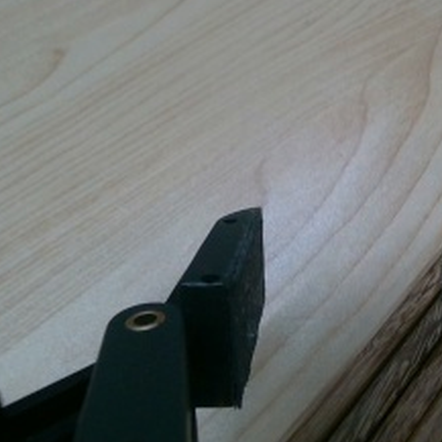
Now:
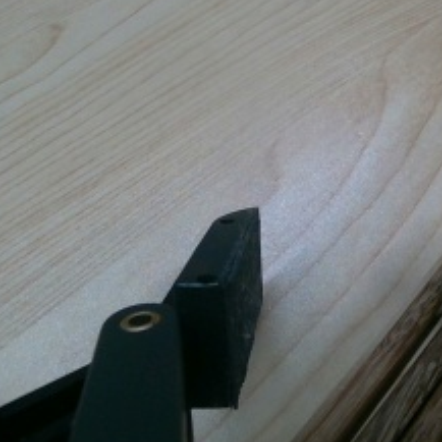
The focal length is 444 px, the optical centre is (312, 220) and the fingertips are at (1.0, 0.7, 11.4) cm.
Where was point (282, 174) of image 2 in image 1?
[269, 189]
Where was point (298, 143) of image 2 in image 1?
[284, 161]
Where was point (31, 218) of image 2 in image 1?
[34, 230]
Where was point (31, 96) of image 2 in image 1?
[35, 116]
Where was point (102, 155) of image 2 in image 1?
[102, 172]
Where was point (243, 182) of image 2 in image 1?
[233, 197]
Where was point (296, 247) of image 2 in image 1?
[282, 257]
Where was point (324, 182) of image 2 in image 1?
[308, 197]
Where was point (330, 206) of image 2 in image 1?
[314, 220]
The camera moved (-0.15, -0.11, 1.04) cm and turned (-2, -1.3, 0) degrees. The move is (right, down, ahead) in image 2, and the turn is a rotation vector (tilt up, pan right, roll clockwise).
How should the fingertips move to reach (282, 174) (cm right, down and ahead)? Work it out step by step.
In image 1: (269, 189)
Lens distortion: small
Corrected for the turn = (269, 189) rotated by (2, 1.3, 0) degrees = (279, 173)
Disparity in x = 279 - 282 = -3 px, too small to triangulate
Depth ≈ 13.0 cm
Right of the camera = (x - centre x) * depth / focal length = (282 - 312) * 13.0 / 444 = -0.9 cm
Down from the camera = (y - centre y) * depth / focal length = (174 - 220) * 13.0 / 444 = -1.3 cm
Offset = (right, down, depth) - fingertips = (-0.9, -1.3, 13.0) - (1.0, 0.7, 11.4) = (-1.9, -2.0, 1.6) cm
Between the fingers? no
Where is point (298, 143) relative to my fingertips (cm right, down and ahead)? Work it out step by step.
In image 1: (284, 161)
Lens distortion: small
Corrected for the turn = (284, 161) rotated by (2, 1.3, 0) degrees = (294, 145)
Disparity in x = 294 - 298 = -4 px, too small to triangulate
Depth ≈ 13.6 cm
Right of the camera = (x - centre x) * depth / focal length = (298 - 312) * 13.6 / 444 = -0.4 cm
Down from the camera = (y - centre y) * depth / focal length = (143 - 220) * 13.6 / 444 = -2.4 cm
Offset = (right, down, depth) - fingertips = (-0.4, -2.4, 13.6) - (1.0, 0.7, 11.4) = (-1.4, -3.1, 2.2) cm
Between the fingers? no
